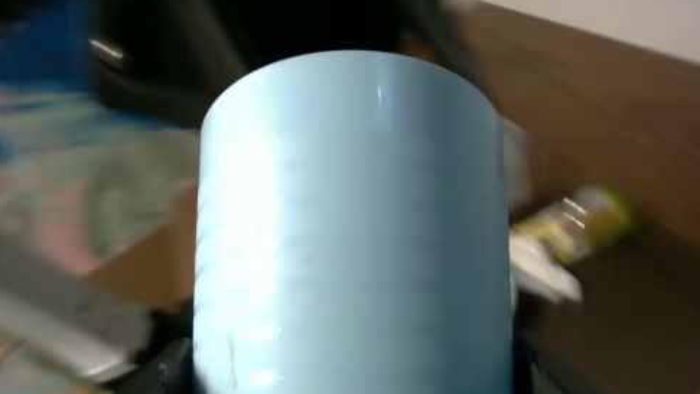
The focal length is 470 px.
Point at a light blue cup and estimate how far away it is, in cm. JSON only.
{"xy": [354, 358], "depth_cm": 7.3}
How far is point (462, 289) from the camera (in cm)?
8.1
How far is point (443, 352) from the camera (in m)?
0.076
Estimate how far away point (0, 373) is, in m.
1.040
